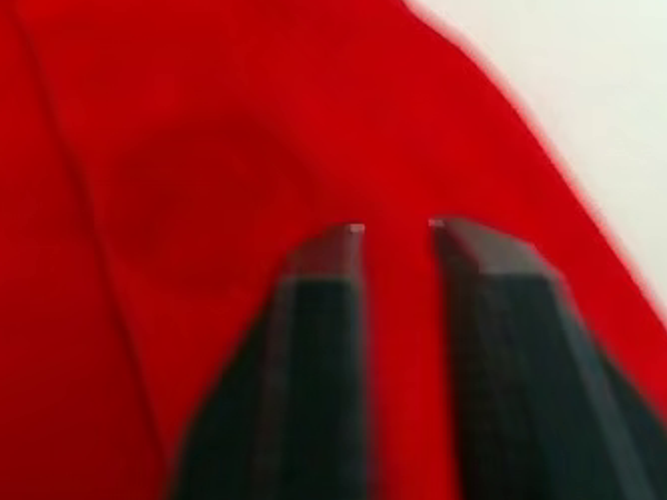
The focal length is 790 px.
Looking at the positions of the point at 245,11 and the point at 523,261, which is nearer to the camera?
the point at 523,261

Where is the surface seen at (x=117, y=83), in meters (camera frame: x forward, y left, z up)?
(0.147, 0.041, 0.031)

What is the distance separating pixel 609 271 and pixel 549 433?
82 mm

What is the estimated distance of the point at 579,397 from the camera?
0.066 m

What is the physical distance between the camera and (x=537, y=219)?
0.139m

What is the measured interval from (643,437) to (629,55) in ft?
0.381

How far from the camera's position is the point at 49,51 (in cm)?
15.0

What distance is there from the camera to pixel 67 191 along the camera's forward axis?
0.145m

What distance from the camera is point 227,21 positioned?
0.155 meters

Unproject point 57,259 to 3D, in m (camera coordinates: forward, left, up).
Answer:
(0.141, 0.049, -0.002)

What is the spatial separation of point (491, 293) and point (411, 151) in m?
0.077

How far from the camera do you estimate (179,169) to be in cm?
14.2

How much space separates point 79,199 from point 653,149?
10.9 cm

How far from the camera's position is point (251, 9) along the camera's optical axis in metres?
0.157

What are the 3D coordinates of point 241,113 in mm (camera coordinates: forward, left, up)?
(147, 17, 25)

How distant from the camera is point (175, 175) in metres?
0.141

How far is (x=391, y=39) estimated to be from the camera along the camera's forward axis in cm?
16.3

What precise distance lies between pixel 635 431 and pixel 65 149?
0.377 feet
